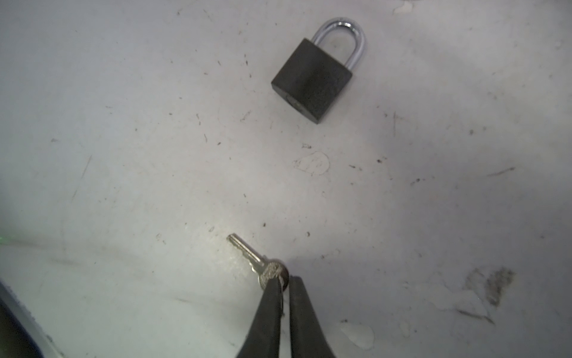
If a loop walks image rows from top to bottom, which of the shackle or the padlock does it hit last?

The padlock.

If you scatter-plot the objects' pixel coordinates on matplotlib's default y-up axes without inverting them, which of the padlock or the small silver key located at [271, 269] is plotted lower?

The padlock.

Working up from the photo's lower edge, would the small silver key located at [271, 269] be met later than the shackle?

No.

